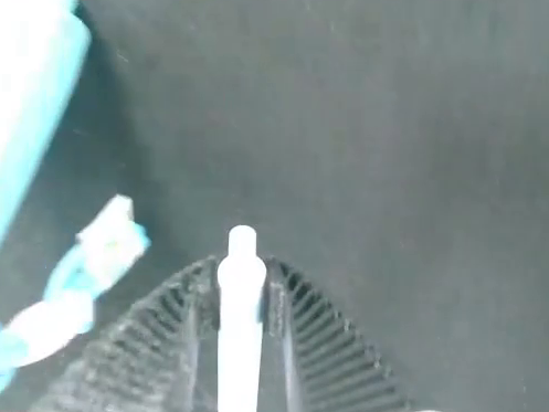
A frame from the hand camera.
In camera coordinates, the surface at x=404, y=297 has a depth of 23.3 cm.
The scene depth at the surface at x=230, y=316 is 13.0 cm.
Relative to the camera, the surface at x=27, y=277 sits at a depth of 24.1 cm.
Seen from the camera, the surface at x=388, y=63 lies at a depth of 22.3 cm.
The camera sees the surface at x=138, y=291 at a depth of 23.9 cm.
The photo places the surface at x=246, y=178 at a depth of 23.2 cm.
